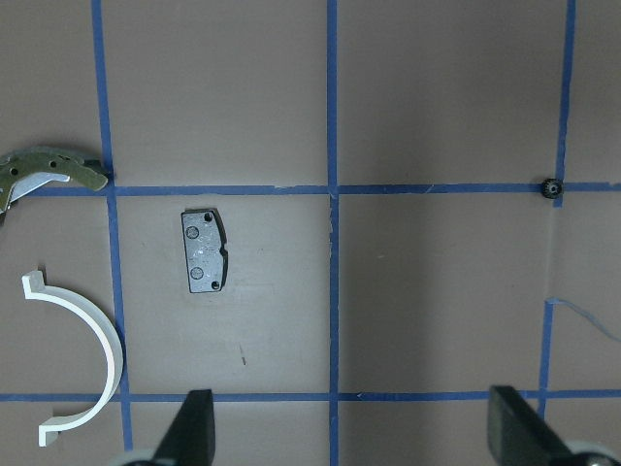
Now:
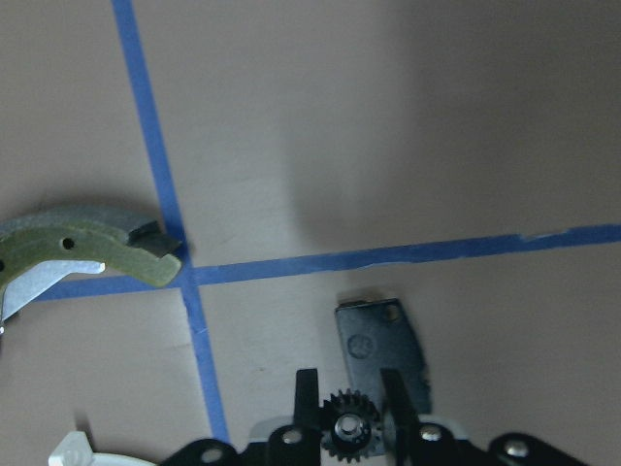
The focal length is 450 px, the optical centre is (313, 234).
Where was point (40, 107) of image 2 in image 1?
[48, 98]
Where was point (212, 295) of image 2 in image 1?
[122, 202]
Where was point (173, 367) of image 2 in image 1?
[97, 239]
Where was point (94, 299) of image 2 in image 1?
[60, 198]
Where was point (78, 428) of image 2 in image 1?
[38, 269]
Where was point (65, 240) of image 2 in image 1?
[52, 162]
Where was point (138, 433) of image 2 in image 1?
[72, 275]
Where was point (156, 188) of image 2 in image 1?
[101, 143]
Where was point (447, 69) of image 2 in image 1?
[242, 106]
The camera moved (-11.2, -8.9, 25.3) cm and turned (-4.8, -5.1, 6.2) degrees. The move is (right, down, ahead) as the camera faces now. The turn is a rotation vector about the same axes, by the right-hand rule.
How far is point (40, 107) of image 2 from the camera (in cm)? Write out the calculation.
Same point in image 1: (48, 98)
Lens distortion: small
Corrected for the turn = (48, 98) rotated by (4.8, 5.1, -6.2) degrees = (79, 91)
Shift in x = 79 - 40 = 39 px
Pixels from centre = 79 - 313 = -234 px
Depth = (focal length * move right - pixels from centre * move ahead) / shift = (450 * (-11.2) - (-234) * 25.3) / 39 = (-5040 - (-5920.2)) / 39 = 880.2 / 39 = 22.6 cm
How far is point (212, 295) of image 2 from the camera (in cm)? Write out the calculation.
Same point in image 1: (122, 202)
Lens distortion: small
Corrected for the turn = (122, 202) rotated by (4.8, 5.1, -6.2) degrees = (162, 184)
Shift in y = 184 - 295 = -111 px
Pixels from centre = 184 - 234 = -50 px
Depth = (focal length * move down - pixels from centre * move ahead) / shift = (450 * (-8.9) - (-50) * 25.3) / (-111) = (-4005 - (-1265)) / (-111) = -2740 / (-111) = 24.7 cm
